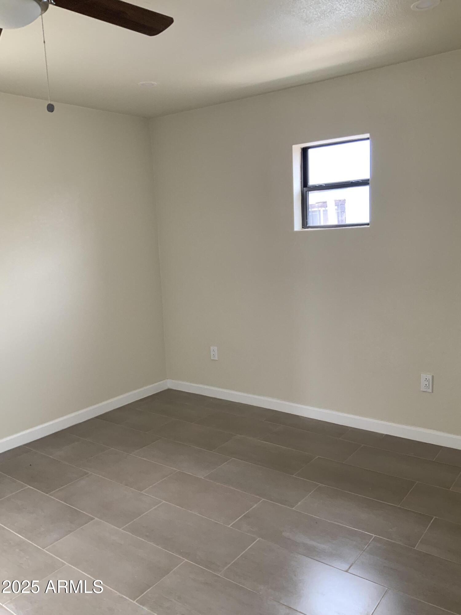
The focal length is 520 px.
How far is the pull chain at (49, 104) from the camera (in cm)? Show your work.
Opposite edges: (42, 14), (49, 113)
Actual size ≈ 29.9 cm
Size in pixels = √((49 - 42)² + (113 - 14)²) = 99 px
Distance from the camera = focal length × actual size / size in pixels = 520 × 29.9 / 99 = 157.1 cm
